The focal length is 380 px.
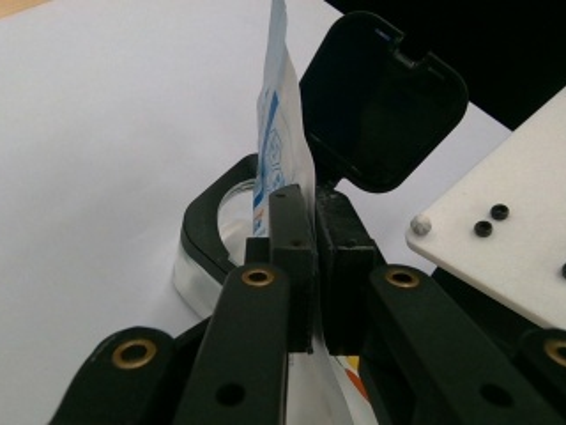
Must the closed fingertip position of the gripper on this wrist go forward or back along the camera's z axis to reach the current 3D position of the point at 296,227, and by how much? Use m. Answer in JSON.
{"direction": "back", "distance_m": 0.023}

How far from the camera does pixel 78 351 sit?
0.205 m

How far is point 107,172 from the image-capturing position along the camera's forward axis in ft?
0.873

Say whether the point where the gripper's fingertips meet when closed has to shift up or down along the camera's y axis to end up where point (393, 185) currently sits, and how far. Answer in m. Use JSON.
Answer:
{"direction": "up", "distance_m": 0.021}

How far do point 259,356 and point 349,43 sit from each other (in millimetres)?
160

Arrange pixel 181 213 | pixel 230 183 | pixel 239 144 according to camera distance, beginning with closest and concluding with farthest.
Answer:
pixel 230 183 → pixel 181 213 → pixel 239 144

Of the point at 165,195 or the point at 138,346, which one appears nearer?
the point at 138,346

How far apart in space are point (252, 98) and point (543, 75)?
1.559ft

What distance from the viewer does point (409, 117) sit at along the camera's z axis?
0.592ft

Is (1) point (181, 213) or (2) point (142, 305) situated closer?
(2) point (142, 305)

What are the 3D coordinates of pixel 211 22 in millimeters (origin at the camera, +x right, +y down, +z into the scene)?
(-75, -198, 392)

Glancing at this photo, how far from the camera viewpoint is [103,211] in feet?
0.823

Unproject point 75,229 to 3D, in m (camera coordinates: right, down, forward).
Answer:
(-0.133, 0.011, 0.238)

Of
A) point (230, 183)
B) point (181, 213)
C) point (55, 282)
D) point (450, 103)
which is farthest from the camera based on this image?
point (181, 213)

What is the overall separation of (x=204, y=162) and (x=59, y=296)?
0.139 meters

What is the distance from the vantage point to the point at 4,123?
0.260m

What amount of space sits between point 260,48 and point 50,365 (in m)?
0.334

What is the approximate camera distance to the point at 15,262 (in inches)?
8.53

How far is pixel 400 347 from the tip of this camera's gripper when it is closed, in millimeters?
55

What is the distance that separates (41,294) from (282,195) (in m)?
0.182

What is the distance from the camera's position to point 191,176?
288 mm

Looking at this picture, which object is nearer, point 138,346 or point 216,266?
point 138,346

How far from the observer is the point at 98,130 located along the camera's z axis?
282 mm

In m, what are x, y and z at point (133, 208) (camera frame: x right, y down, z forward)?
(-0.103, -0.003, 0.259)

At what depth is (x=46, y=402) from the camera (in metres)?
0.189

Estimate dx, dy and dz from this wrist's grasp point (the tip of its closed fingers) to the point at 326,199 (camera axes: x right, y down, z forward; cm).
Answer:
(0.6, -1.0, -0.8)

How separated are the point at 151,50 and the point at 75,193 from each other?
166mm
